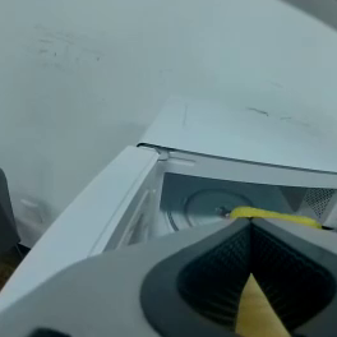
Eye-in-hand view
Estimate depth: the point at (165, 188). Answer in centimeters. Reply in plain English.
Somewhere near 46.8 cm.
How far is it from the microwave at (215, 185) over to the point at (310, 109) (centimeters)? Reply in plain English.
About 40.8 cm apart.
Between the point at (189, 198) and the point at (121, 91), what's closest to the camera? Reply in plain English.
The point at (189, 198), by the look of it.
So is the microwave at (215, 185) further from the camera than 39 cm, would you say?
yes
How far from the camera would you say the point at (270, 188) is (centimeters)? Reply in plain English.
It's about 47.9 cm away.
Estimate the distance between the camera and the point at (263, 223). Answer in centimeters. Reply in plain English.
It's about 9.6 cm away.
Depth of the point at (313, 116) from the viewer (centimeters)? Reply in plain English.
49.8 cm or so.
